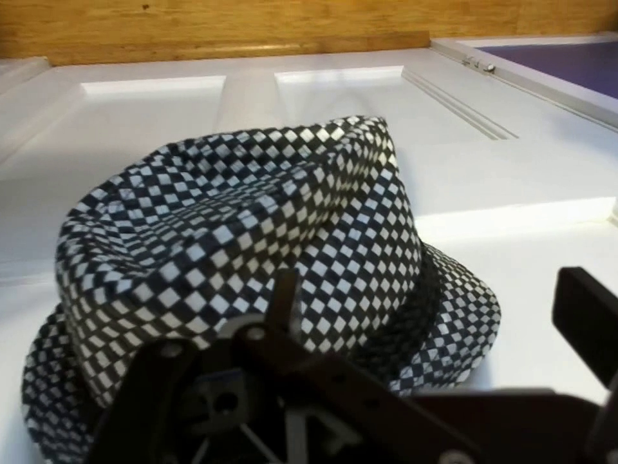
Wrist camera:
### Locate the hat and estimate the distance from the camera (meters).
<232, 238>, 0.20 metres

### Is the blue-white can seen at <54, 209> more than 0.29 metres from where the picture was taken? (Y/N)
No blue-white can in view.

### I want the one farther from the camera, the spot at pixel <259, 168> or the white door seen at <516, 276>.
white door seen at <516, 276>

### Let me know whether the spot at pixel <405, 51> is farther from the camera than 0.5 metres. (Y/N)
Y.

